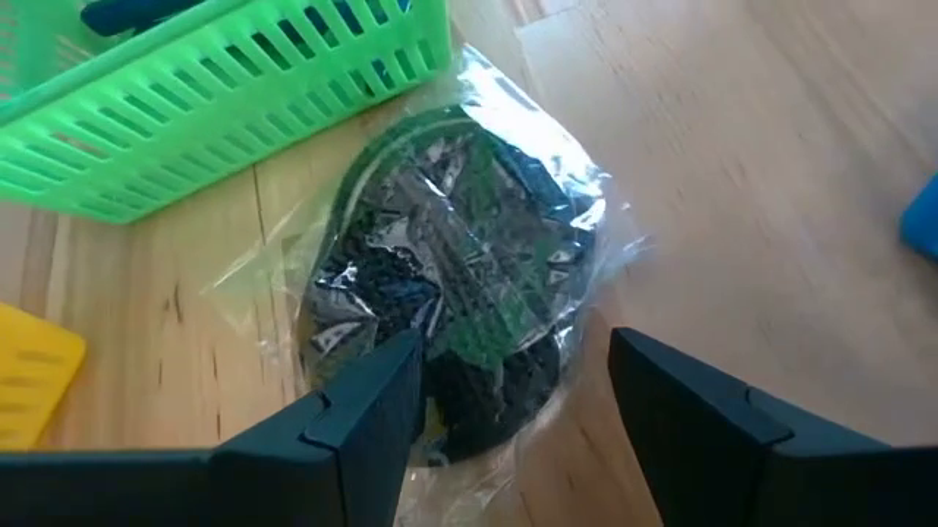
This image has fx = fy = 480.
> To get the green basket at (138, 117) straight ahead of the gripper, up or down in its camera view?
up
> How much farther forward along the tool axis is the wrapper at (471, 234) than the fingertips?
approx. 2 cm
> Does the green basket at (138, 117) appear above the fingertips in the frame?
yes
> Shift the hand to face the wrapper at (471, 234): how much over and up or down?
1 cm to the left, then 2 cm up
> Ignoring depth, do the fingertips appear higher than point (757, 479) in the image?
yes
